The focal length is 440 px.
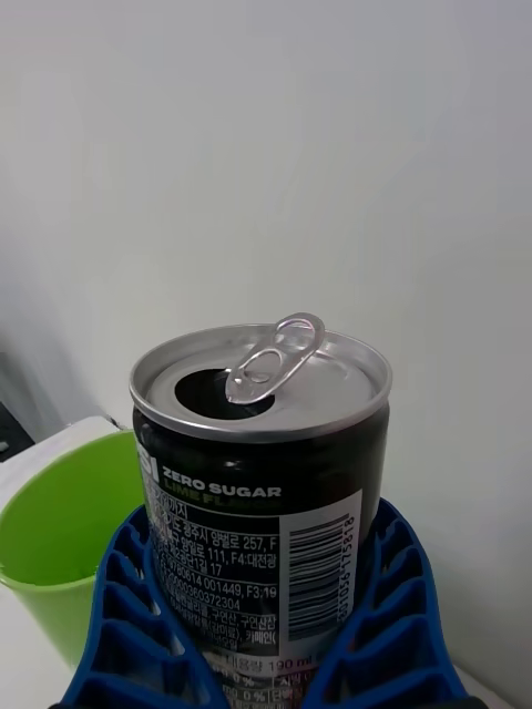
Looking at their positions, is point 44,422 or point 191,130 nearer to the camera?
point 191,130

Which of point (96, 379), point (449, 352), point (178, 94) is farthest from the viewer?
point (96, 379)

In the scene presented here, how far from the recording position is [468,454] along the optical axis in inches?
10.21

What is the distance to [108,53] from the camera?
352 millimetres

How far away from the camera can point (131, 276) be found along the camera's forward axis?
500mm

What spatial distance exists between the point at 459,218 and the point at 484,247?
18 millimetres

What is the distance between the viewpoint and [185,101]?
309mm

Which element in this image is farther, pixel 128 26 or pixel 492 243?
pixel 128 26

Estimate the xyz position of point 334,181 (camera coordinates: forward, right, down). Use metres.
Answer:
(0.247, 0.041, -0.101)

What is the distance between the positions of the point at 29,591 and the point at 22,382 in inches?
45.17

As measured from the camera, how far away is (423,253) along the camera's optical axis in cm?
22.6

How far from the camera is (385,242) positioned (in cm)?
24.0

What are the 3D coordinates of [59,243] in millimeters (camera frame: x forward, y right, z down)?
(625, -292, -166)

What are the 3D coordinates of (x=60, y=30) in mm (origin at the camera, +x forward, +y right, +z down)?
(387, -181, -295)

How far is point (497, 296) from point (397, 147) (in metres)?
0.087

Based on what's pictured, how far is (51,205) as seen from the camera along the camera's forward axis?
0.586 metres

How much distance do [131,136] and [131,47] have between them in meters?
0.069

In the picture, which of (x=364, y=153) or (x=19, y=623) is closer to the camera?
(x=364, y=153)

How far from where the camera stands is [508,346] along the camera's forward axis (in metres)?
0.212

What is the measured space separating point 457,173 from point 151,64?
249 mm

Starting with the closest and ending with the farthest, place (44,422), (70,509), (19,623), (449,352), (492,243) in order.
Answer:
1. (492,243)
2. (449,352)
3. (70,509)
4. (19,623)
5. (44,422)

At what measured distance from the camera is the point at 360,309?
272 mm

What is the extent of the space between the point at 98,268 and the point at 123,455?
27.4 cm
